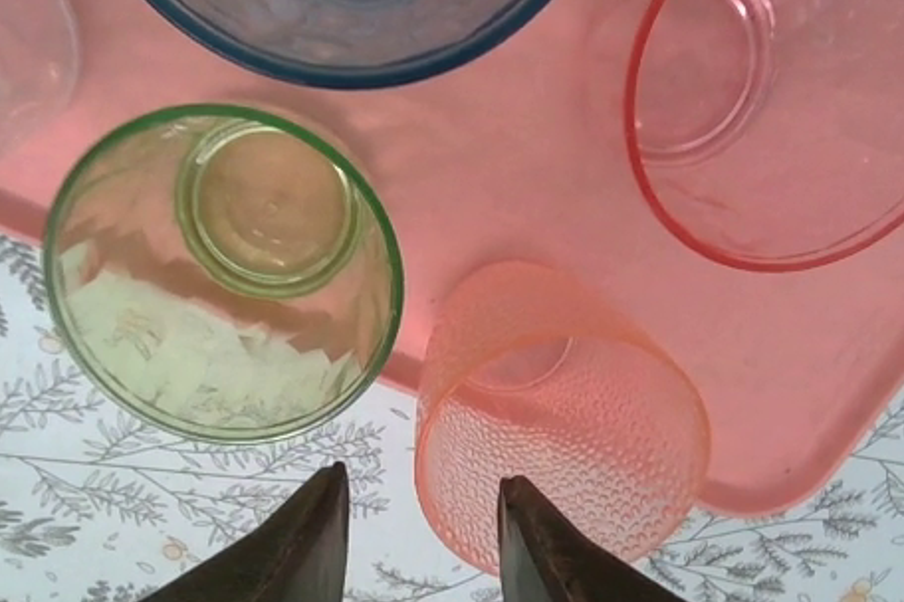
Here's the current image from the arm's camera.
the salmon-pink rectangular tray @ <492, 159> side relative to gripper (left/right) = right
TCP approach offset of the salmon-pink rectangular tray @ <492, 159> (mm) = 146
